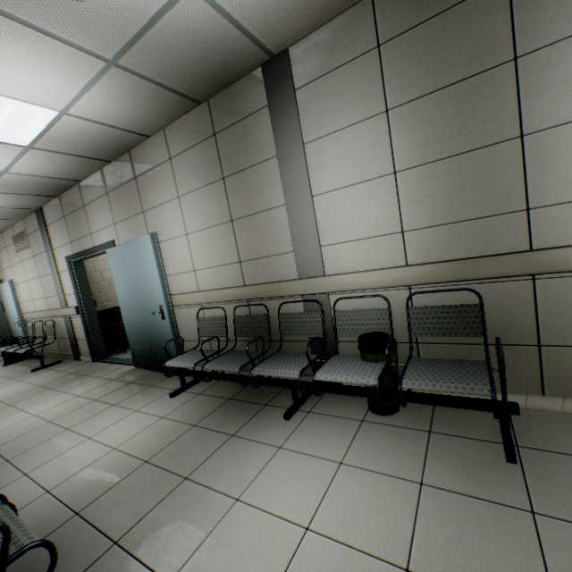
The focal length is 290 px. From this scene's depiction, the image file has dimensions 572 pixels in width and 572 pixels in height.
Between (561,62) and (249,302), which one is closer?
(561,62)

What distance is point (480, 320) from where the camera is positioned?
2141 mm

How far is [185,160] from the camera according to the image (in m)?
3.55

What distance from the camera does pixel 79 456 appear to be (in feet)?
8.49

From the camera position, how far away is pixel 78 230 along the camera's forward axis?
17.3 feet

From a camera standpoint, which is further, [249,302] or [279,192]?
[249,302]

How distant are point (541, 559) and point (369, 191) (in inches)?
93.7

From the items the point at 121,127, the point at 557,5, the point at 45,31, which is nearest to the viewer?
the point at 557,5

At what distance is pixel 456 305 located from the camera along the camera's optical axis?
7.29 feet

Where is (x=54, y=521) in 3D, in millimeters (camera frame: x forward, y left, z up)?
(1887, 1530, -1554)

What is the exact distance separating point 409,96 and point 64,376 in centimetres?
658

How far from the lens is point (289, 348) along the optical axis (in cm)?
325

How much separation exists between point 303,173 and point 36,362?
7.91 meters

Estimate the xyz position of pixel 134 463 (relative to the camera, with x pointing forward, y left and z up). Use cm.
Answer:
(234, 124, -145)

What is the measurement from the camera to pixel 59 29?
2.02 m

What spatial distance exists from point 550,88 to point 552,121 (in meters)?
0.20

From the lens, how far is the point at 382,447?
2.02 meters

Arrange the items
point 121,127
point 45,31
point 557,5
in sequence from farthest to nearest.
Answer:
point 121,127 → point 45,31 → point 557,5

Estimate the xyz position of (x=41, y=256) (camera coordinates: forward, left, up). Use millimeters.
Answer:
(6328, 5409, 662)

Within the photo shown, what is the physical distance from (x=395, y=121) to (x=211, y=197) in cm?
213

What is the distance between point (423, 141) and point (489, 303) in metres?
1.34

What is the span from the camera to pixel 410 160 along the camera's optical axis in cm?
228
